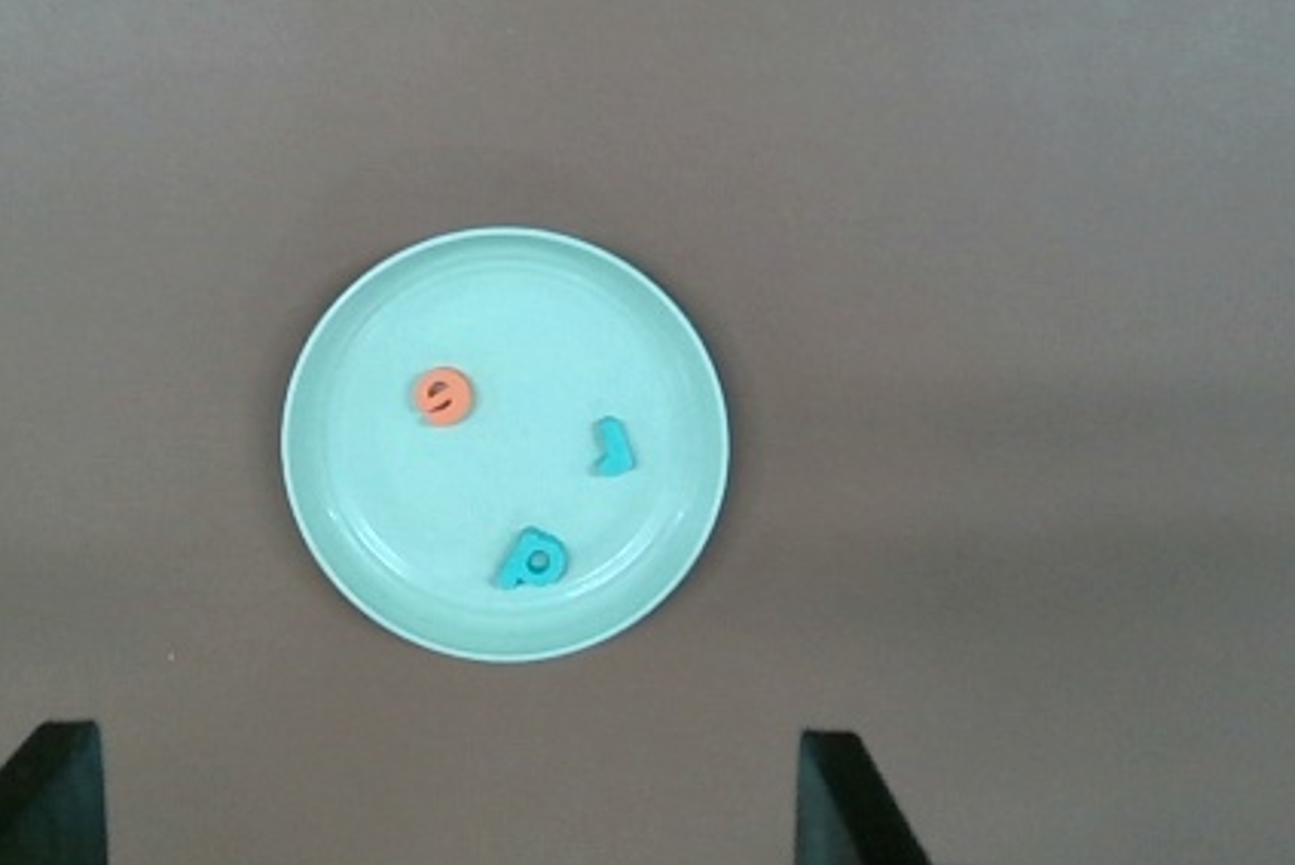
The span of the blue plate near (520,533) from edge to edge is 19.8 cm.
